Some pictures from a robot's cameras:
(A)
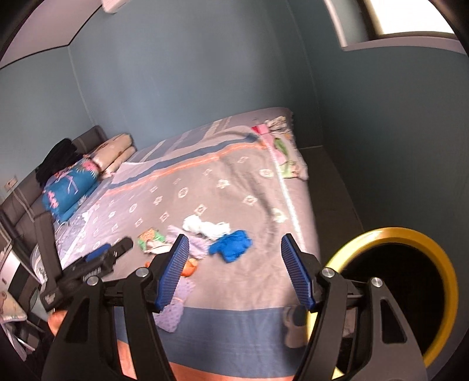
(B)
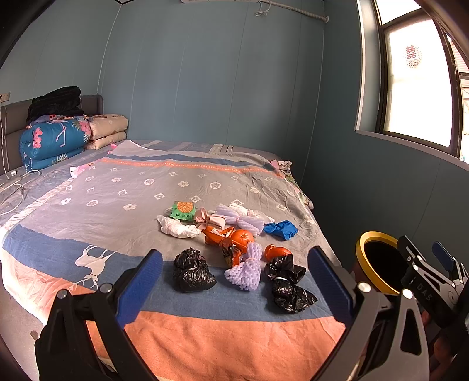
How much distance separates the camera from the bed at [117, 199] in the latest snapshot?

0.55 meters.

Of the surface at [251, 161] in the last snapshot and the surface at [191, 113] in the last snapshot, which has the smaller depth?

The surface at [251, 161] in the last snapshot.

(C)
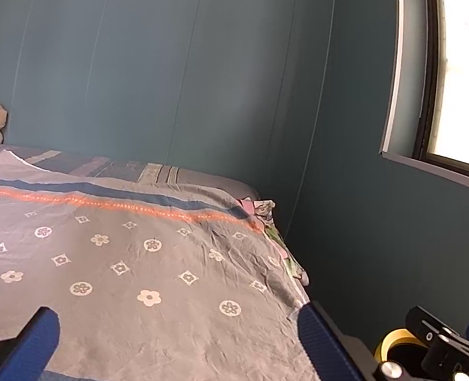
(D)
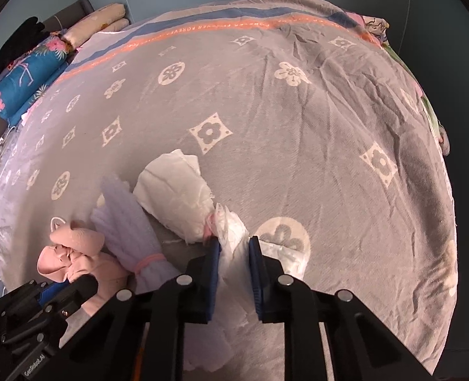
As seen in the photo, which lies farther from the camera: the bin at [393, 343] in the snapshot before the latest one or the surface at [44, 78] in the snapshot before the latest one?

The surface at [44, 78] in the snapshot before the latest one.

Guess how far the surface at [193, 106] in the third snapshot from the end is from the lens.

1.68 meters.

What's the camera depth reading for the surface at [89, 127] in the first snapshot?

1.85 meters.

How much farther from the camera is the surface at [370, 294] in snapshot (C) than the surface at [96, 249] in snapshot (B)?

0.65 meters.

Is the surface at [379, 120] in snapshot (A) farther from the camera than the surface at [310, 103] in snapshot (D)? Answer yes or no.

Yes.

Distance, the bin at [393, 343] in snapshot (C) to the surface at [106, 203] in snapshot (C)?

0.86 meters.

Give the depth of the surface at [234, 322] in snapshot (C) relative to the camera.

0.52 meters.

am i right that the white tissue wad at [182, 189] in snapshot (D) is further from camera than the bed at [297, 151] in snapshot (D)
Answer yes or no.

No.

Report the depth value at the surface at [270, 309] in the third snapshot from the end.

0.27 meters.

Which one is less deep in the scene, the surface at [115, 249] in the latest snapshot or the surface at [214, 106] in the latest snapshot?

The surface at [115, 249] in the latest snapshot.

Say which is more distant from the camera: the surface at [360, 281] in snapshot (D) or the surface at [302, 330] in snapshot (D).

The surface at [360, 281] in snapshot (D).

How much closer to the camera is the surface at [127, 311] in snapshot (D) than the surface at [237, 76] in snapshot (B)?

1.46 meters.

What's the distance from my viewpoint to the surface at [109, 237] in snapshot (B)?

0.38 meters.

